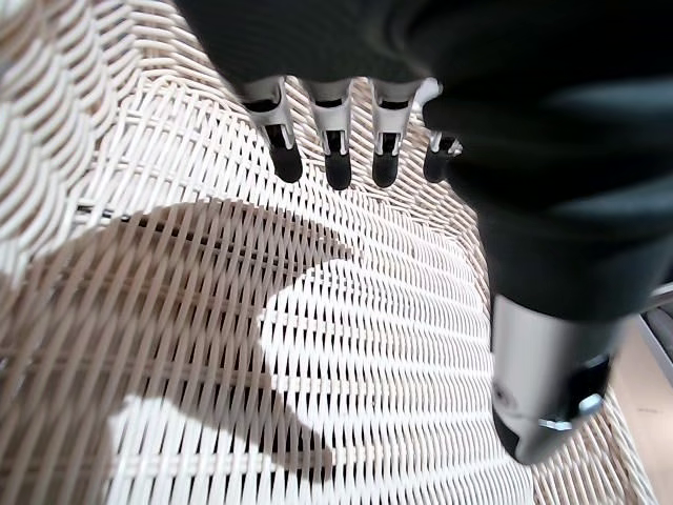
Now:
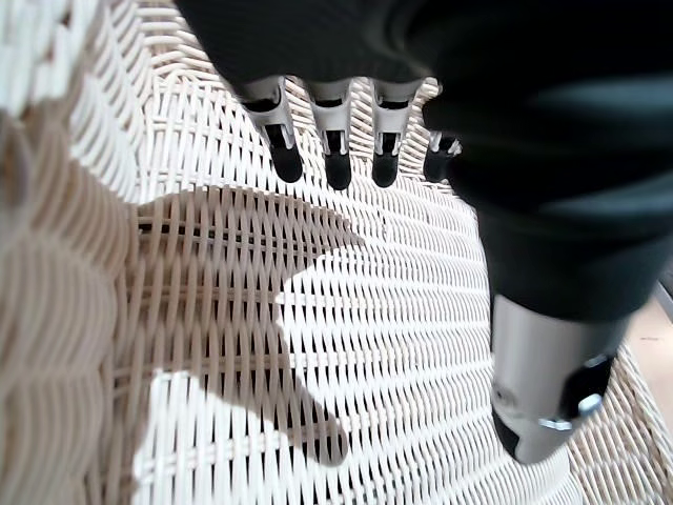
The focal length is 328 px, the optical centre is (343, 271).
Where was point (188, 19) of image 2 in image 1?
on the gripper
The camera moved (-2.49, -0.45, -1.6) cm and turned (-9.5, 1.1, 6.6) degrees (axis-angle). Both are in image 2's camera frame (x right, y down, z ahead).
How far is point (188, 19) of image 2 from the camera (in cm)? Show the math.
Match in image 1: it moves with the camera, so can't triangulate
Depth ≈ 6.6 cm
